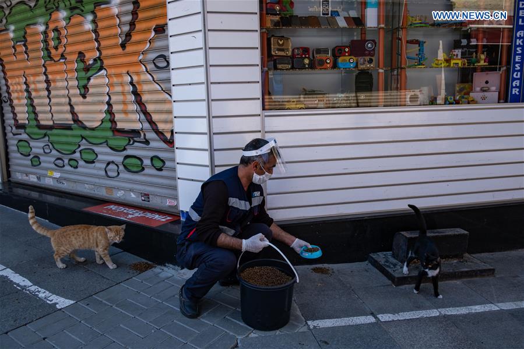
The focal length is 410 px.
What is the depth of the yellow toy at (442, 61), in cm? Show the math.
Edge pixels: (431, 64), (448, 64)
Real size ≈ 22.6 cm
Size in the image = 448 - 431 = 17 px
Depth = focal length * real size / size in the image = 410 * 22.6 / 17 = 545.1 cm
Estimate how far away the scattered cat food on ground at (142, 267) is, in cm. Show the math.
Edge pixels: (130, 269), (154, 264)
Real size ≈ 29.0 cm
Size in the image = sqrt((154 - 130)^2 + (269 - 264)^2) = 25 px
Depth = focal length * real size / size in the image = 410 * 29.0 / 25 = 475.6 cm
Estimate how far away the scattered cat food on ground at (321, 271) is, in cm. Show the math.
Edge pixels: (311, 268), (332, 271)
Real size ≈ 25.9 cm
Size in the image = sqrt((332 - 311)^2 + (271 - 268)^2) = 21 px
Depth = focal length * real size / size in the image = 410 * 25.9 / 21 = 505.7 cm
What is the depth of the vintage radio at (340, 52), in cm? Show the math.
Edge pixels: (332, 51), (350, 50)
Real size ≈ 23.2 cm
Size in the image = sqrt((350 - 332)^2 + (51 - 50)^2) = 18 px
Depth = focal length * real size / size in the image = 410 * 23.2 / 18 = 528.4 cm
